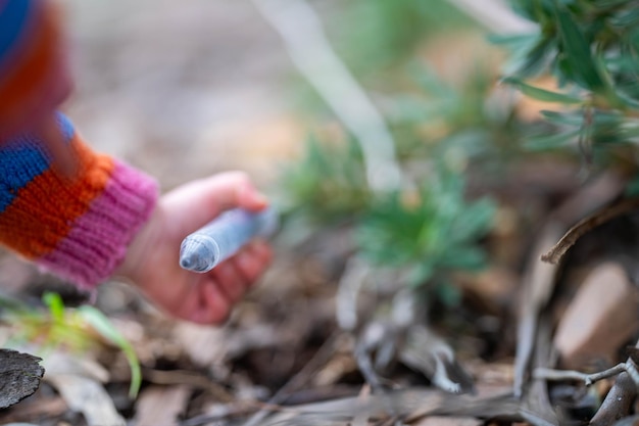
Q1. Is the gap between the camera and the green plant at pixel <427, 230> smaller than 20 in? (Y/N)
A1. N

Q2. Taking depth into account, what's the distance between the green plant at pixel <427, 230> and the small grey tube at pixel <225, 237> in inches? A rough figure will do.
A2. 6 in

Q3. From where this photo was taken, how far away is the small grey tube in inches? A rough figure will do.
A3. 23 in

Q4. Tell me if the spot at <6, 363> is beyond 10 in from the camera. (Y/N)
A4. Y

